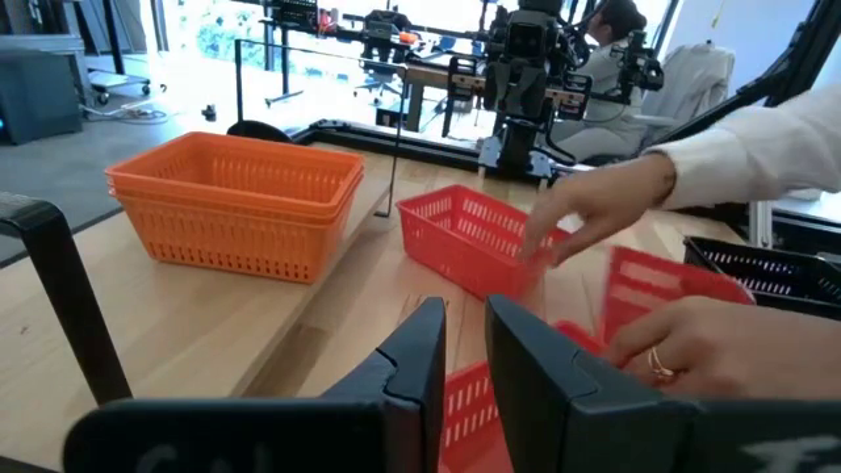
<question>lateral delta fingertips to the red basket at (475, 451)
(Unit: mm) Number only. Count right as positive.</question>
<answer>23</answer>
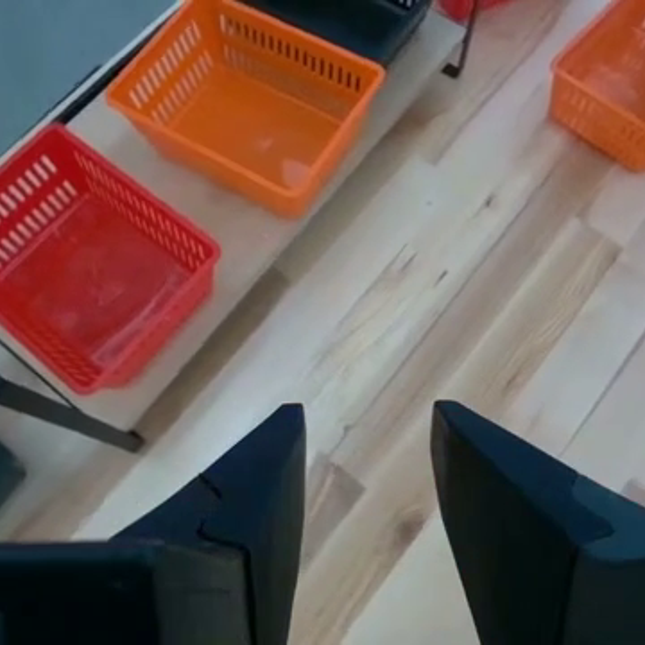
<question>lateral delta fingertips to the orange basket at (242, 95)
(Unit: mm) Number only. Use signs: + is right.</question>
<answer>-65</answer>
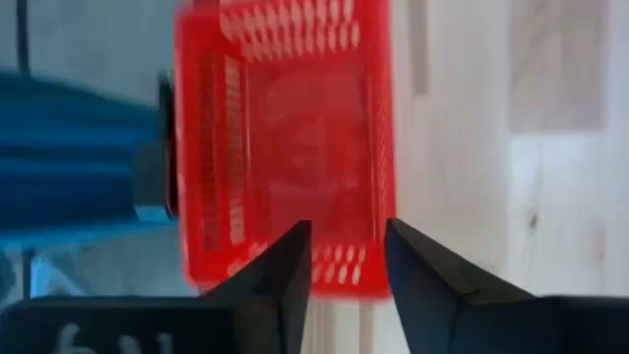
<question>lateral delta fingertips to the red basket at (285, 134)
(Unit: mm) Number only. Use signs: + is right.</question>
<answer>-33</answer>
